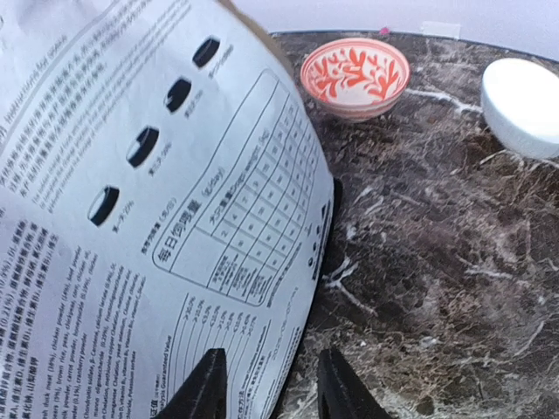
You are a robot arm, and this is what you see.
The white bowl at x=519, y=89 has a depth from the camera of 0.229 m.
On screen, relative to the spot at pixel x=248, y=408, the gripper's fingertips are higher.
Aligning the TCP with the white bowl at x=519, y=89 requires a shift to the right.
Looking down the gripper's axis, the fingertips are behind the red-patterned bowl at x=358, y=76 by 0.296 m.
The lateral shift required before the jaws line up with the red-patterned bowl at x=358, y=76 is 0.102 m right.
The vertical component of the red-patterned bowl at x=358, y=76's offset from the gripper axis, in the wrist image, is 0.092 m up.
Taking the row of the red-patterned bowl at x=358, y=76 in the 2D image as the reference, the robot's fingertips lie below it.
